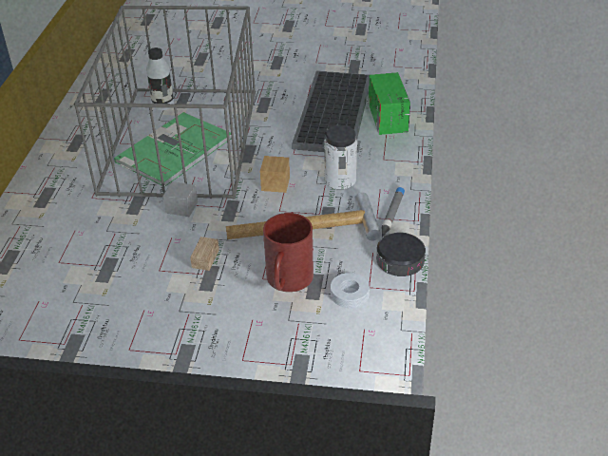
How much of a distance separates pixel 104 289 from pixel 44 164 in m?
0.41

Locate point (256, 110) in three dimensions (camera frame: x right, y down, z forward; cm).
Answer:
(-10.6, -26.0, 191.0)

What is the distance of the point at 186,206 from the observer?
1.62 m

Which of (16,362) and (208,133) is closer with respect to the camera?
(16,362)

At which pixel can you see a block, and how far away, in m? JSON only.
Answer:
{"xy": [275, 174], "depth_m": 1.660}

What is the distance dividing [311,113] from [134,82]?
421mm

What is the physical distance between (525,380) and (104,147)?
1136 mm

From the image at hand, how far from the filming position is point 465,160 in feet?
9.08

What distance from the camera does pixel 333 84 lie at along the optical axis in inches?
76.95

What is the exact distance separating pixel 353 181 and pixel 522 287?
847mm

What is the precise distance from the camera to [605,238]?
246.8 centimetres

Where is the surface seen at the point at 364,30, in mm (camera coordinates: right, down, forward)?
(152, -498, 2176)

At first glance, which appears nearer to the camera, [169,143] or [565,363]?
[169,143]

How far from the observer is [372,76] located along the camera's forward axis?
6.116 ft

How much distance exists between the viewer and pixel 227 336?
1.40 meters

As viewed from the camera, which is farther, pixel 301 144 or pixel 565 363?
pixel 565 363

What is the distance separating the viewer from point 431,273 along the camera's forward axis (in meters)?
2.38

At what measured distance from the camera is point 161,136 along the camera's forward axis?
5.974 feet
